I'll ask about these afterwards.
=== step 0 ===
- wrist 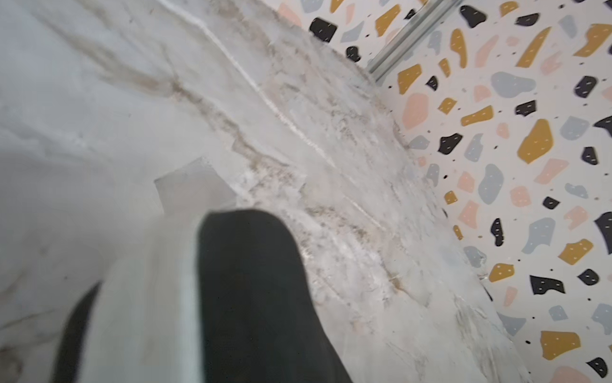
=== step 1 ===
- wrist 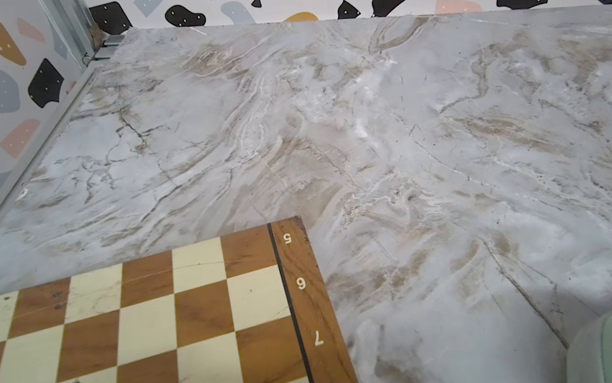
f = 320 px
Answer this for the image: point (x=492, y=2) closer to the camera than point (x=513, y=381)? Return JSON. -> {"answer": false}
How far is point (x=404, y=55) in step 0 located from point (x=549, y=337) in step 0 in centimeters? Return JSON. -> {"answer_cm": 52.8}
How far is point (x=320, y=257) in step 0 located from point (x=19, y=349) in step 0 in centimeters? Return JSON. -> {"answer_cm": 18.9}
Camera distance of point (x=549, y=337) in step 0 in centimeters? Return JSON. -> {"answer_cm": 49.4}
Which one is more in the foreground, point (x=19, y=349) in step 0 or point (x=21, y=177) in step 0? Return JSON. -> {"answer": "point (x=19, y=349) in step 0"}
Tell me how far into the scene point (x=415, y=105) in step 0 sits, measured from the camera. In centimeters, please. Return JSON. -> {"answer_cm": 65.8}
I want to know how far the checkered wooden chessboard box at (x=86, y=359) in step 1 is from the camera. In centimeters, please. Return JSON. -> {"answer_cm": 12.6}
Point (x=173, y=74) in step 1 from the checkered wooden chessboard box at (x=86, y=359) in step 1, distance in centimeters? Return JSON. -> {"answer_cm": 28.0}
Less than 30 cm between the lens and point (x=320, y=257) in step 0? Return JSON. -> {"answer": true}
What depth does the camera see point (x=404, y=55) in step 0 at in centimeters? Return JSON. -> {"answer_cm": 67.6}
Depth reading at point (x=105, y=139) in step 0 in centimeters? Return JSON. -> {"answer_cm": 17.6}
